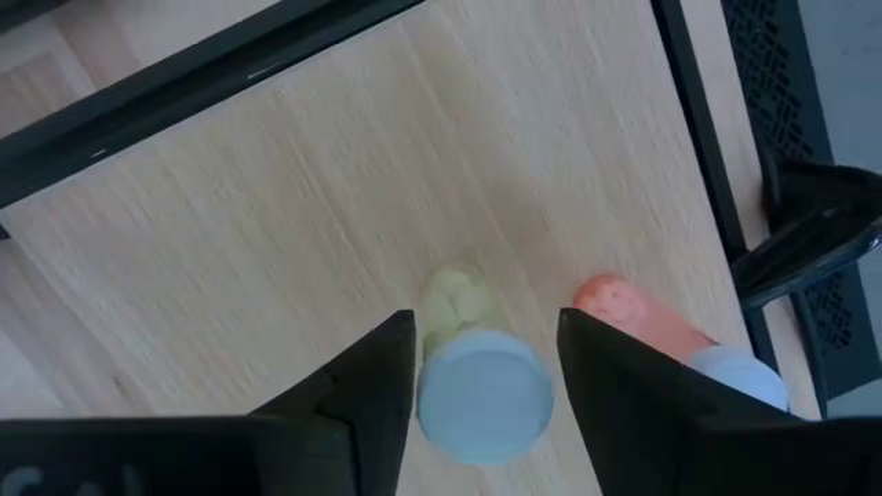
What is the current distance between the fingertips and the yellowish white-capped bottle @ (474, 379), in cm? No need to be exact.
Looks like 3 centimeters.
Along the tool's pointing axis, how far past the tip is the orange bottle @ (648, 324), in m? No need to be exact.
Approx. 0.03 meters.
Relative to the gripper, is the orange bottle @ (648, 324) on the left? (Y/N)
N
